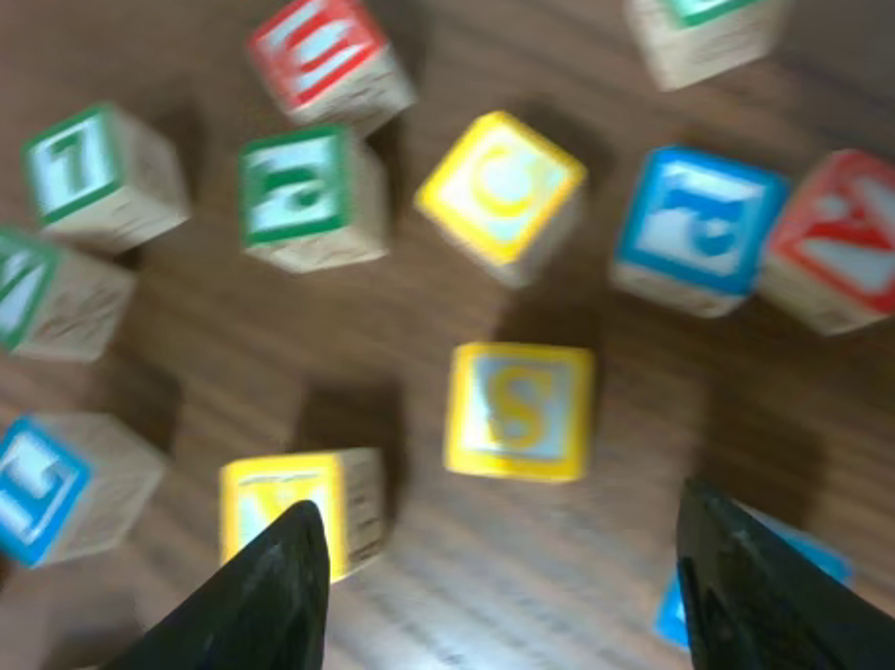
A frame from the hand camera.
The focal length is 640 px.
If the goal is alignment with the plain yellow cube at (335,477), is the correct sideways move for the gripper right or left?
=> left
Tell me: which way should the gripper move sideways to avoid the yellow block at (268,483), left or right?
=> right
